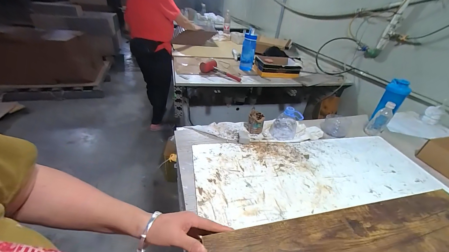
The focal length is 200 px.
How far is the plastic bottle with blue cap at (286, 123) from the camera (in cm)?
78.9
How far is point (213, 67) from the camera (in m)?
1.36
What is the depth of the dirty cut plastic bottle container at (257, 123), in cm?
80.6
